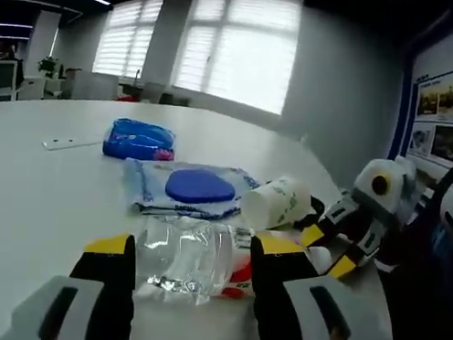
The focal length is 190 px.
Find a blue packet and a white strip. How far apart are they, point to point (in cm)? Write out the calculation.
Blue packet: at (138, 140), depth ~ 35.1 cm
White strip: at (65, 142), depth ~ 32.6 cm
Gap across the image ~ 15.8 cm
Depth gap = 35.1 - 32.6 = 2.5 cm
Total distance = sqrt(gap across the image**2 + depth gap**2) = sqrt(15.8**2 + 2.5**2) = 16.0 cm
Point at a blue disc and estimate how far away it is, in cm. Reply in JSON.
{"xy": [196, 187], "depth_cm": 27.2}
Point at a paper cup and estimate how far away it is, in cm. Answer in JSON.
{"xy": [275, 199], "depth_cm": 21.3}
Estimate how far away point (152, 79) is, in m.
2.997
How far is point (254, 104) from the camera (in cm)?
233.7
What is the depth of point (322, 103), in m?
1.874
